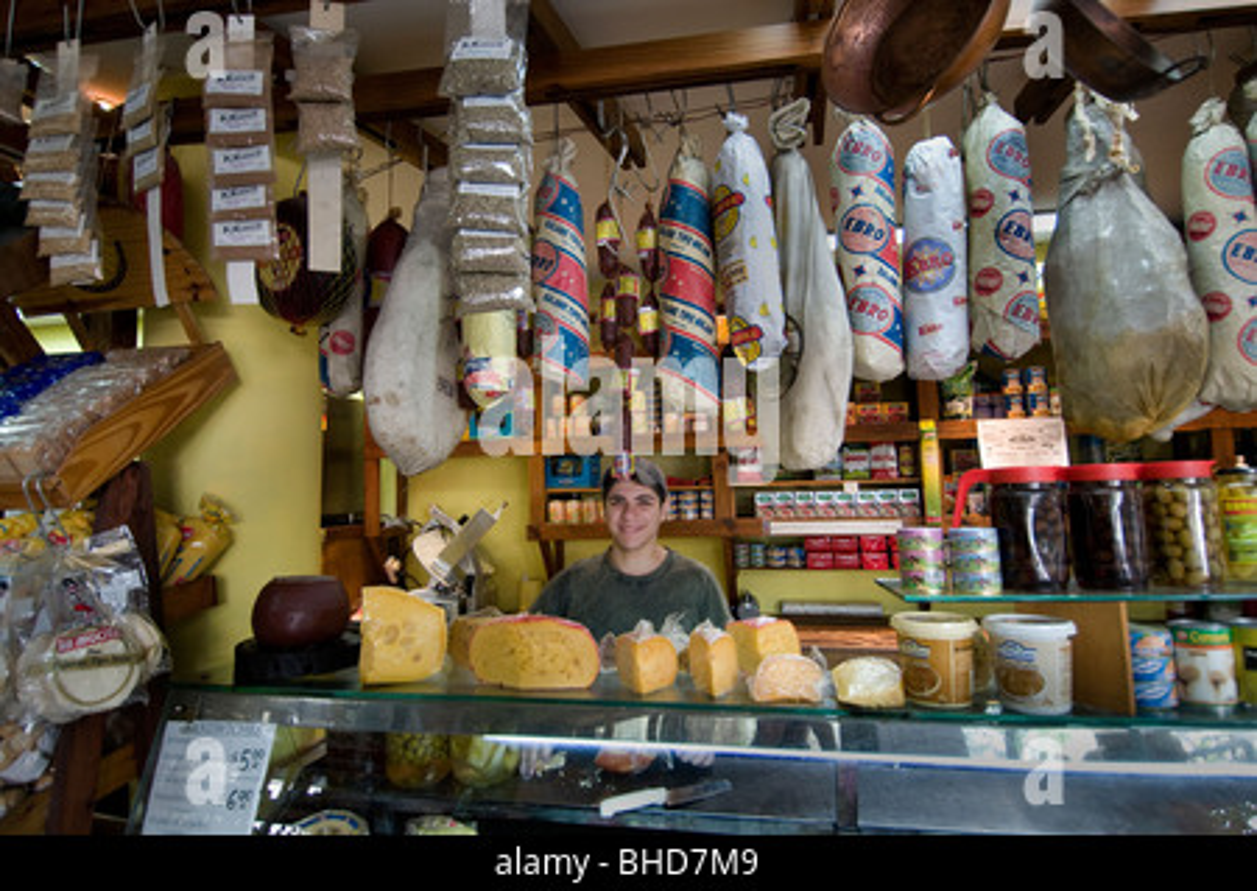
Question: Compare the real-world size of the tin can on shelf seen at column 1205, row 666 and the wedge of cheese seen at column 534, row 654. Which is larger?
A) the wedge of cheese
B) the tin can on shelf
Answer: A)

Question: Compare the real-world size of the wrapped package seen at column 808, row 305 and the stacked jar seen at column 1182, row 523. Which is larger?
A) the stacked jar
B) the wrapped package
Answer: B)

Question: Is the tin can on shelf seen at column 1205, row 666 more than 0.05 m in width?
A) Yes
B) No
Answer: A)

Question: Tell me how wide the stacked jar seen at column 1182, row 523 is.
A) 0.04 m
B) 0.18 m
C) 0.06 m
D) 0.10 m
Answer: D)

